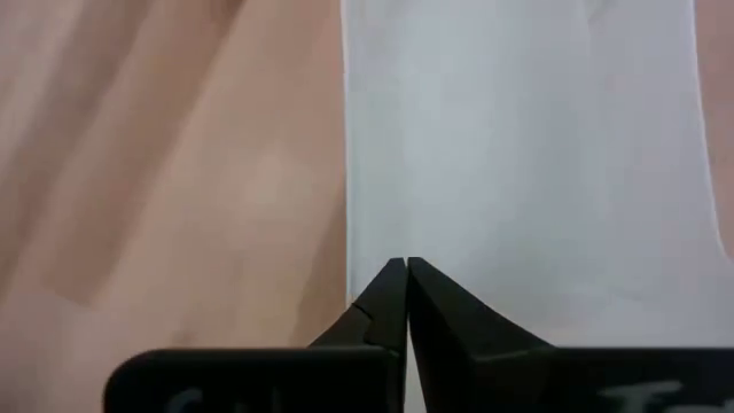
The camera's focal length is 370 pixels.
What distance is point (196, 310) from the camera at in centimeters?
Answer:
18.3
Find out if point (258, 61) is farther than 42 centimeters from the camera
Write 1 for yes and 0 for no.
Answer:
0
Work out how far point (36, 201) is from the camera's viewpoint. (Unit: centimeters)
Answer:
18.5
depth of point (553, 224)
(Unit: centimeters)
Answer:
19.3
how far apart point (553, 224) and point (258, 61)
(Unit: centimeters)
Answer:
17.7
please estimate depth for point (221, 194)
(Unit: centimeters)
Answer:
18.9
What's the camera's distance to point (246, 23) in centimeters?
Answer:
19.8
